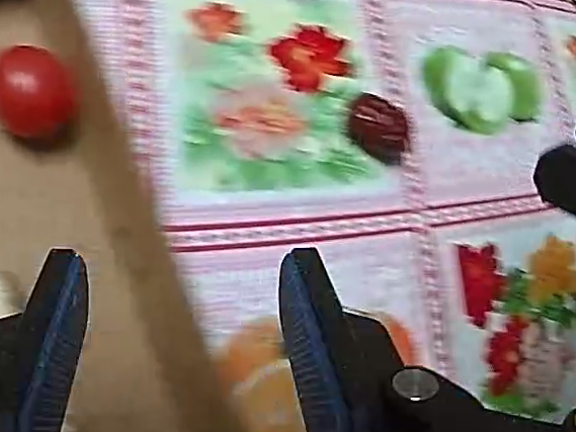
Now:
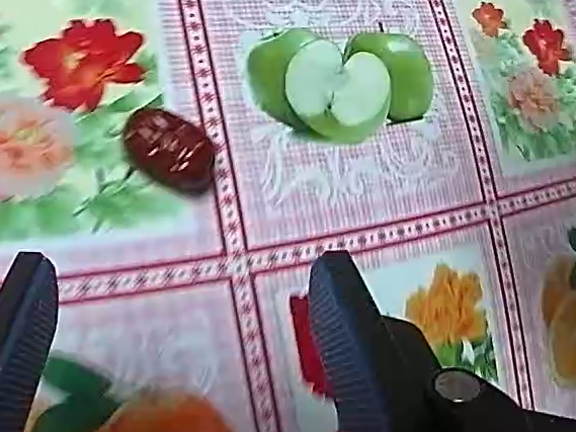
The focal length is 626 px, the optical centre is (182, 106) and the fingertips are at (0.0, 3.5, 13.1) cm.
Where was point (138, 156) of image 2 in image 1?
[353, 132]
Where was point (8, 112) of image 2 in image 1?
[259, 91]
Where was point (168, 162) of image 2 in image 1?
[383, 134]
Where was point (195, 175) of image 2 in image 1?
[390, 149]
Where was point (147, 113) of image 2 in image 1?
[366, 98]
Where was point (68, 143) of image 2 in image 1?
[303, 118]
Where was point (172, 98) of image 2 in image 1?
[371, 90]
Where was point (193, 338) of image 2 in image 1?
[392, 272]
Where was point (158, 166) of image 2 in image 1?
[367, 141]
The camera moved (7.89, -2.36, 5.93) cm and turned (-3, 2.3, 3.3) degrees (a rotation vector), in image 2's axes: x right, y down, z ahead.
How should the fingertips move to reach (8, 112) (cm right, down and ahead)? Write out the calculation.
Match in image 1: (259, 91)
Lens distortion: small
Corrected for the turn = (259, 91) rotated by (3, -2.3, -3.3) degrees = (232, 55)
Shift in x = 232 - 8 = 224 px
Pixels from centre = 232 - 182 = 50 px
Depth = (focal length * move right - pixels from centre * move ahead) / shift = (626 * 7.89 - 50 * 5.93) / 224 = (4939.14 - 296.5) / 224 = 4642.64 / 224 = 20.7 cm
Right of the camera = (x - centre x) * depth / focal length = (8 - 182) * 20.7 / 626 = -5.8 cm
Down from the camera = (y - centre y) * depth / focal length = (112 - 106) * 20.7 / 626 = 0.2 cm
From the fingertips = (right, down, depth) - fingertips = (-5.8, 0.2, 20.7) - (0.0, 3.5, 13.1) = (-5.8, -3.3, 7.6) cm
Between the fingers? no
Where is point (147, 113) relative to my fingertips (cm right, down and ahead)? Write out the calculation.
Match in image 1: (366, 98)
Lens distortion: small
Corrected for the turn = (366, 98) rotated by (3, -2.3, -3.3) degrees = (338, 56)
Shift in x = 338 - 147 = 191 px
Pixels from centre = 338 - 182 = 156 px
Depth = (focal length * move right - pixels from centre * move ahead) / shift = (626 * 7.89 - 156 * 5.93) / 191 = (4939.14 - 925.08) / 191 = 4014.06 / 191 = 21.0 cm
Right of the camera = (x - centre x) * depth / focal length = (147 - 182) * 21.0 / 626 = -1.2 cm
Down from the camera = (y - centre y) * depth / focal length = (113 - 106) * 21.0 / 626 = 0.2 cm
From the fingertips = (right, down, depth) - fingertips = (-1.2, 0.2, 21.0) - (0.0, 3.5, 13.1) = (-1.2, -3.3, 7.9) cm
Between the fingers? no
